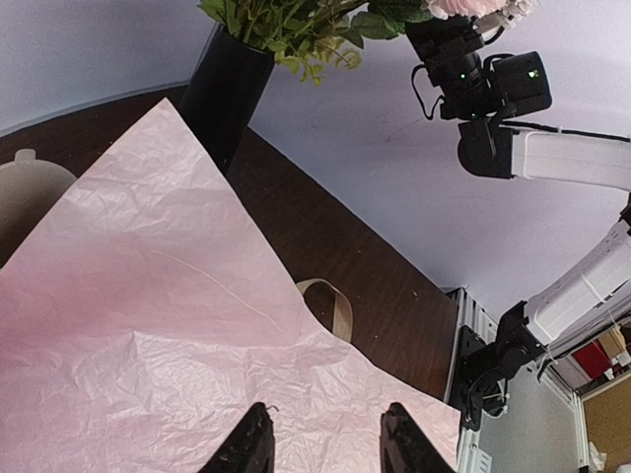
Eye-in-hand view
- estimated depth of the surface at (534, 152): 30 cm.
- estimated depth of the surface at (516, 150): 31 cm.
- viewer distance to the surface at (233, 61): 29 cm.
